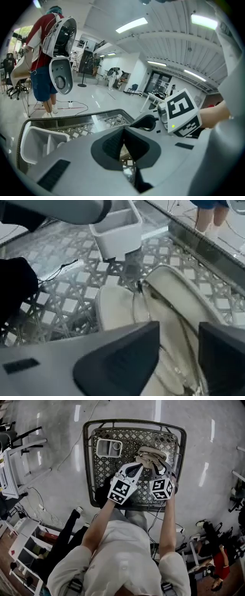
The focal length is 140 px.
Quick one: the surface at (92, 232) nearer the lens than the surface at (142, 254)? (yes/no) yes
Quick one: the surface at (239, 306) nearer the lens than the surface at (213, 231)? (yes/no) yes
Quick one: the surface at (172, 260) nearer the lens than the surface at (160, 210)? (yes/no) yes
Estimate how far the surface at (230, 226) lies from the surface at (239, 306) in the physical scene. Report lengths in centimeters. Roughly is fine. roughly 160 cm
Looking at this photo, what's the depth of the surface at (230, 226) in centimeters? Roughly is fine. Somewhere near 115 cm.
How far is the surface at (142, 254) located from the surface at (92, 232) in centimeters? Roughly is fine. Best guess: 11 cm.
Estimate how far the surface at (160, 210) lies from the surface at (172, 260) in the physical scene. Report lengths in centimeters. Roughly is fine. ~19 cm
